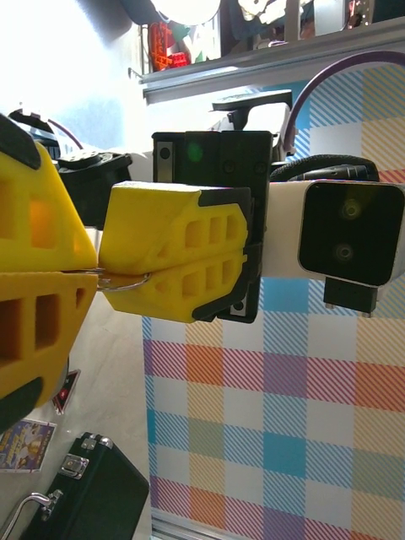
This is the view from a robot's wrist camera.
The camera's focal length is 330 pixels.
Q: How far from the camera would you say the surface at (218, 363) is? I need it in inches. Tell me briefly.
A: About 28 inches.
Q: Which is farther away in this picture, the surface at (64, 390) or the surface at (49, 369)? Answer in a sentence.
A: That would be the surface at (64, 390).
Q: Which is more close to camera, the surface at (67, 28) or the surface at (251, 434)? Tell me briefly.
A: the surface at (67, 28)
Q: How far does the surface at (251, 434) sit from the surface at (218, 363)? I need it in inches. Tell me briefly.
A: About 6 inches.
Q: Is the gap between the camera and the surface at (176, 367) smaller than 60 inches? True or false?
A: true
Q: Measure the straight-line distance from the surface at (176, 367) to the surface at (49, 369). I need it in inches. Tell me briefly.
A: Around 29 inches, point to point.
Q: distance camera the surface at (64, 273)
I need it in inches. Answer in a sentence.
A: Its depth is about 3 inches.
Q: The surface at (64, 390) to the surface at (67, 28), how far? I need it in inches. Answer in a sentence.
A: I'd say 21 inches.
